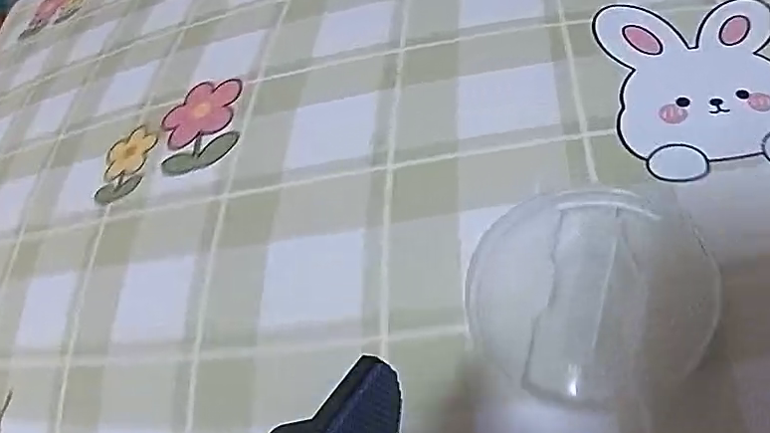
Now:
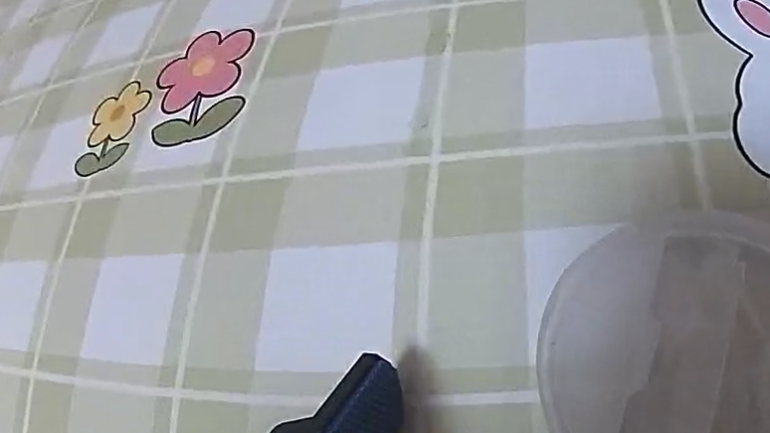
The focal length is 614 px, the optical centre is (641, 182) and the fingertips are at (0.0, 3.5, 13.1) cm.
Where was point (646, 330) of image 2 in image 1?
[545, 272]
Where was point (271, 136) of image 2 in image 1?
[262, 161]
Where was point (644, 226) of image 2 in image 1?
[546, 199]
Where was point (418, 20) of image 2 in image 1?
[374, 63]
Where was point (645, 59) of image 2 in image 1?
[550, 79]
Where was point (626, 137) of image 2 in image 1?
[534, 139]
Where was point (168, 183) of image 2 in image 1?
[179, 202]
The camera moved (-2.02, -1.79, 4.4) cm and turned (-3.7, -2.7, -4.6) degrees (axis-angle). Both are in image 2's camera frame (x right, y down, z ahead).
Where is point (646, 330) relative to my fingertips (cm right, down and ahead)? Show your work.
Same point in image 1: (545, 272)
Lens distortion: small
Without the rotation = (545, 272) rotated by (3.7, 2.7, 4.6) degrees = (570, 225)
Parallax in y = 225 − 330 = -105 px
Pixels from centre = 225 − 182 = 43 px
Depth = (focal length × move down − pixels from centre × move ahead) ÷ parallax = (614 × (-1.79) − 43 × 4.4) ÷ (-105) = (-1099.06 − 189.2) ÷ (-105) = -1288.26 ÷ (-105) = 12.3 cm
Right of the camera = (x − centre x) × depth ÷ focal length = (646 − 641) × 12.3 ÷ 614 = 0.1 cm
Down from the camera = (y − centre y) × depth ÷ focal length = (330 − 182) × 12.3 ÷ 614 = 3.0 cm
Offset = (right, down, depth) − fingertips = (0.1, 3.0, 12.3) − (0.0, 3.5, 13.1) = (0.1, -0.5, -0.8) cm
Between the fingers? yes
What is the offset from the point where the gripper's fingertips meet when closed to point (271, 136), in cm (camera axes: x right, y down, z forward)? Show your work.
Same point in image 1: (262, 161)
Lens distortion: too large to triangulate
Depth ≈ 15.2 cm
Right of the camera ≈ -10.6 cm
Down from the camera ≈ -1.3 cm
Offset = (right, down, depth) − fingertips = (-10.6, -1.3, 15.2) − (0.0, 3.5, 13.1) = (-10.6, -4.8, 2.1) cm
Between the fingers? no
